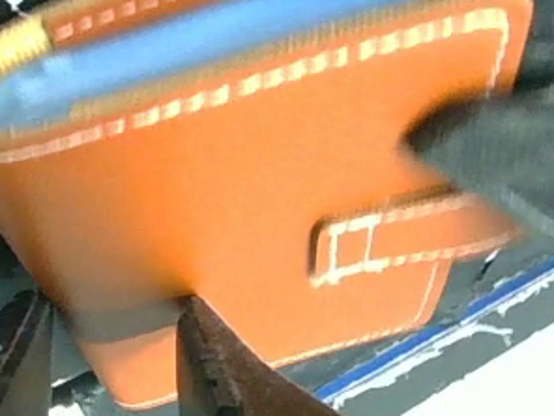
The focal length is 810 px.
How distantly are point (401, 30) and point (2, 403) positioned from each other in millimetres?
64

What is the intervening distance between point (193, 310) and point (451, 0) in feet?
0.187

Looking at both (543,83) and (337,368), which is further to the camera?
(337,368)

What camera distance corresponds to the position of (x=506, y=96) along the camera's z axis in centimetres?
11.6

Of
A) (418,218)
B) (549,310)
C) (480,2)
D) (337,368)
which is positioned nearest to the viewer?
(480,2)

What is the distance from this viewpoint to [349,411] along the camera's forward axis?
0.296 m

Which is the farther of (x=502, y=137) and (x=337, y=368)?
(x=337, y=368)

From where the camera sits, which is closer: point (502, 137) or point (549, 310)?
point (502, 137)

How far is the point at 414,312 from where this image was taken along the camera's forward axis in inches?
6.78

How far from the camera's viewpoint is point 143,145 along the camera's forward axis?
0.331 feet

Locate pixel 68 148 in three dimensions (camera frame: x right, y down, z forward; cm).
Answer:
(-2.6, -0.7, 9.7)

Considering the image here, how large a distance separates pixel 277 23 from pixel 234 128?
0.046 ft

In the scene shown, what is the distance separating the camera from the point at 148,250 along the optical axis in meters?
0.122

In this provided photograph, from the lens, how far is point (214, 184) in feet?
0.374

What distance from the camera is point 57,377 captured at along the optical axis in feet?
0.579

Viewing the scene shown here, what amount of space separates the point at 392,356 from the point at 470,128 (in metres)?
0.190

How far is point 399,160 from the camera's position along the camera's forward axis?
12.6cm

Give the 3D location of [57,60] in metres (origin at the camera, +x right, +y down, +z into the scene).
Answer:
(-0.029, -0.019, 0.104)

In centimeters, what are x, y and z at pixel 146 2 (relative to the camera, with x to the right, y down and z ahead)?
(-1.7, -2.7, 10.3)

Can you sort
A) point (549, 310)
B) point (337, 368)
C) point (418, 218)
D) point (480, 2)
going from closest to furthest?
point (480, 2) < point (418, 218) < point (337, 368) < point (549, 310)

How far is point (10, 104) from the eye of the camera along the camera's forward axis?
4.04 inches

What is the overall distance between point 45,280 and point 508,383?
0.332m
